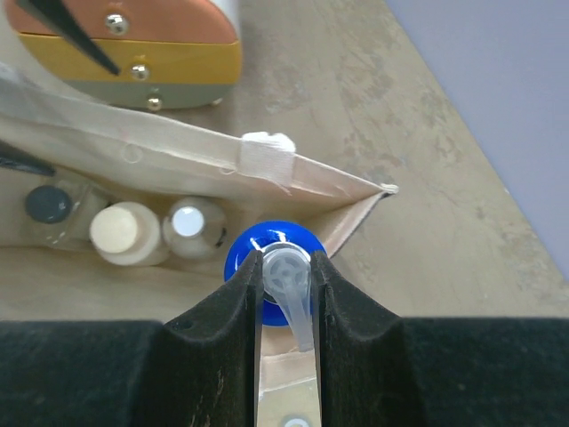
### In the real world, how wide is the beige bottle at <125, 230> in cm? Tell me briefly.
About 6.8 centimeters.

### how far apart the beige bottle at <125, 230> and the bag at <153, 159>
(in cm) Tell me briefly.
Around 12.3 centimeters, point to point.

